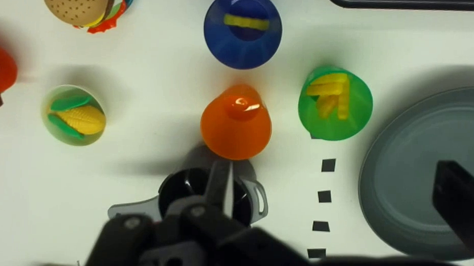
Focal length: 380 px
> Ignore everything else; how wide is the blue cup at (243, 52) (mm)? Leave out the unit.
81
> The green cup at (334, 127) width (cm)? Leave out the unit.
7.8
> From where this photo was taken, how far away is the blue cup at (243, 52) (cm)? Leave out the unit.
42.4
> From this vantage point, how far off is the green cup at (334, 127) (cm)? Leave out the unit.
41.1
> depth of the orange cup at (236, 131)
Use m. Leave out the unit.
0.458
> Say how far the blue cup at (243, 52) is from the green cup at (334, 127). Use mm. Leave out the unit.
132
